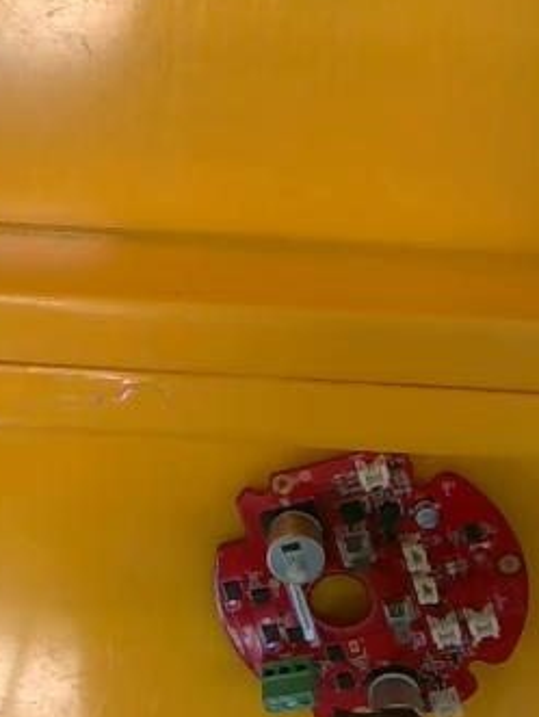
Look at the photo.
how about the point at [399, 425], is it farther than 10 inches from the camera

no

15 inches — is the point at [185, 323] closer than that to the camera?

yes

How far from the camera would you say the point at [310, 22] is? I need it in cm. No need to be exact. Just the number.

22

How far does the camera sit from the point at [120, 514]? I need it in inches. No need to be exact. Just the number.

10

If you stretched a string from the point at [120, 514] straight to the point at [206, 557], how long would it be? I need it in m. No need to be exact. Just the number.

0.03

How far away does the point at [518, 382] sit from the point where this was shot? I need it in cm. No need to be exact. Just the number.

19

